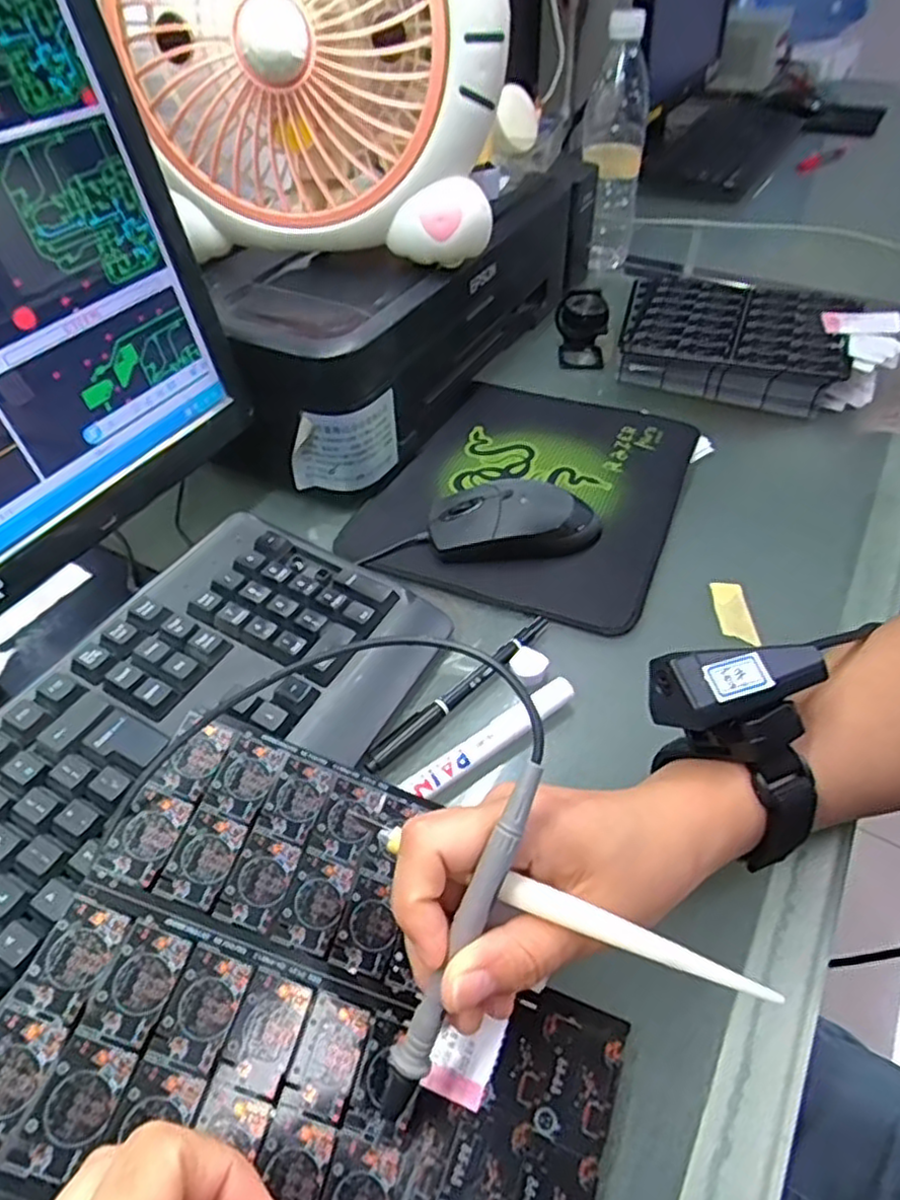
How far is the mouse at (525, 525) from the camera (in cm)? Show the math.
Opposite edges: (426, 531), (601, 522)
Real size: about 11.8 cm
Apparent size = sqrt((601 - 426)^2 + (531 - 522)^2) = 175 px
Focal length: about 700 px
Depth = focal length * real size / apparent size = 700 * 11.8 / 175 = 47.2 cm
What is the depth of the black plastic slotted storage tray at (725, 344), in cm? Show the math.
Opposite edges: (620, 332), (851, 370)
Real size: about 21.9 cm
Apparent size = sqrt((851 - 620)^2 + (370 - 332)^2) = 234 px
Depth = focal length * real size / apparent size = 700 * 21.9 / 234 = 65.5 cm
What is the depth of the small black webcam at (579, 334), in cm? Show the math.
Opposite edges: (582, 288), (582, 370)
Real size: about 7.7 cm
Apparent size = 370 - 288 = 82 px
Depth = focal length * real size / apparent size = 700 * 7.7 / 82 = 65.7 cm
